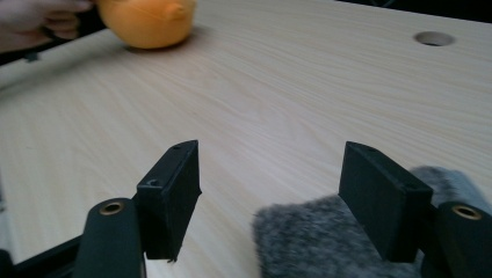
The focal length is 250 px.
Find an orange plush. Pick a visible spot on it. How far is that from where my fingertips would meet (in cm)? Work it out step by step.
Where the fingertips would meet: at (265, 153), depth ≈ 11.2 cm
Orange plush: at (149, 22), depth ≈ 38.2 cm
Forward = object depth - fingertip depth = 38.2 - 11.2 = 27.0 cm
Right of the fingertips ≈ -15.6 cm
Down from the fingertips ≈ -18.4 cm
Straight-line distance = sqrt(forward^2 + right^2 + down^2) = sqrt(27.0^2 + (-15.6)^2 + (-18.4)^2) = 36.2 cm
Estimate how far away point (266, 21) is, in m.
0.474
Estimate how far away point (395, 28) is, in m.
0.392
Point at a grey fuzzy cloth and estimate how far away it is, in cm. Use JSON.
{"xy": [311, 240], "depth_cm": 15.5}
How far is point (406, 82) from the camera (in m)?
0.286
